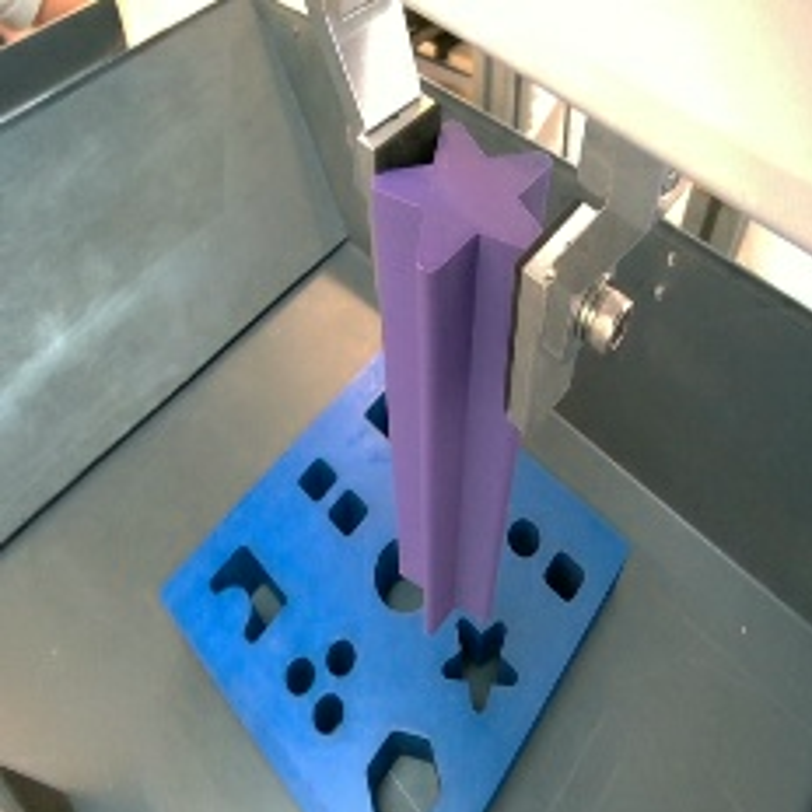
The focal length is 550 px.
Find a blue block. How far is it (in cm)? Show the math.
Position in the image: (285, 603)
Opposite edges: (247, 493), (523, 742)
Span in pixels = √((523 - 247)² + (742 - 493)²) = 372 px
Actual span ≈ 22.4 cm
Depth = focal length × actual span / span in pixels = 550 × 22.4 / 372 = 33.1 cm
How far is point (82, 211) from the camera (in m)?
0.459
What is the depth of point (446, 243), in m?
0.111
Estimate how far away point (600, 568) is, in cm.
35.8
